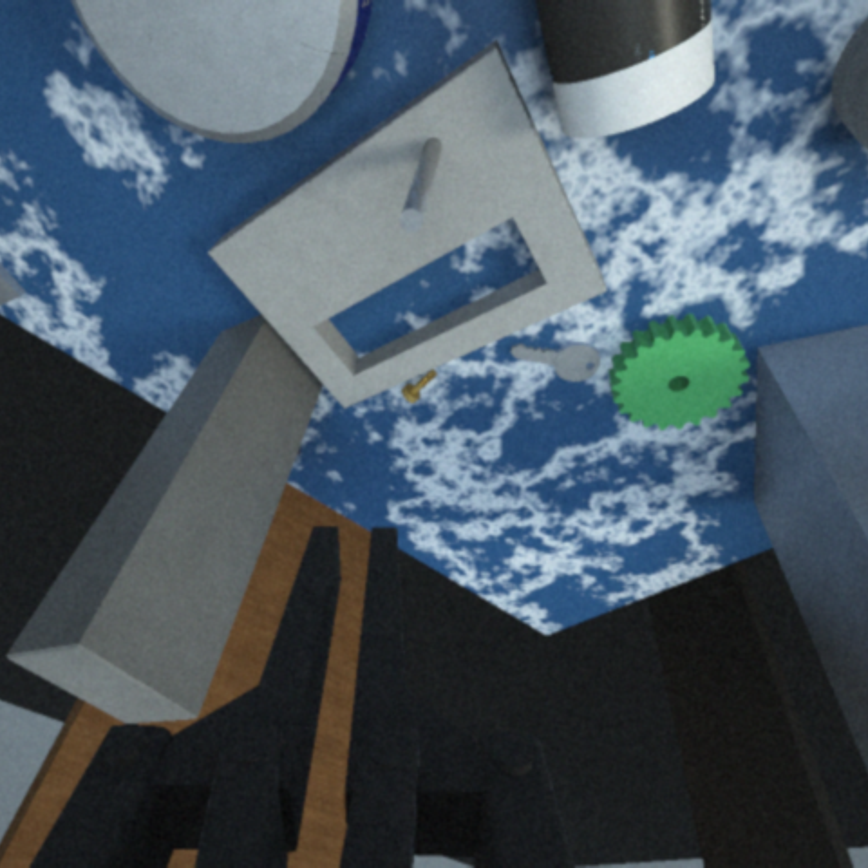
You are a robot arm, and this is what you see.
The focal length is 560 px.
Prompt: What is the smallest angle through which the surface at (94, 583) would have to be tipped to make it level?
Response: approximately 90 degrees

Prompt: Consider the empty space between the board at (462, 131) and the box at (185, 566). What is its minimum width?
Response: approximately 0.4 cm

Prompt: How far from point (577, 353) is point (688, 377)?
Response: approximately 4.7 cm

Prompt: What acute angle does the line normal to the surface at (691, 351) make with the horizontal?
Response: approximately 90 degrees

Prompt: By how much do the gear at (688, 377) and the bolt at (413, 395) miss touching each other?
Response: approximately 7.9 cm

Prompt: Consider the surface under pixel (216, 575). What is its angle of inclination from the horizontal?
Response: approximately 90 degrees

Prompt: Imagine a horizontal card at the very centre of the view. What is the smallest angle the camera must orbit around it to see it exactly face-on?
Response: approximately 43 degrees

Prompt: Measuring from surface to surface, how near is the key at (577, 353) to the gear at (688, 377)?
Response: approximately 0.5 cm

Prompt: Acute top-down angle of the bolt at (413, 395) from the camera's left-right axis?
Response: approximately 50 degrees

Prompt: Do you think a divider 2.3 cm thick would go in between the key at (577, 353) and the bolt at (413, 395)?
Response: yep

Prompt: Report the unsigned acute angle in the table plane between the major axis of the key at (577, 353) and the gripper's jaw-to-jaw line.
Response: approximately 1 degree

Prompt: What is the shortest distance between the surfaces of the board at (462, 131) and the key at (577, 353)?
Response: approximately 1.4 cm

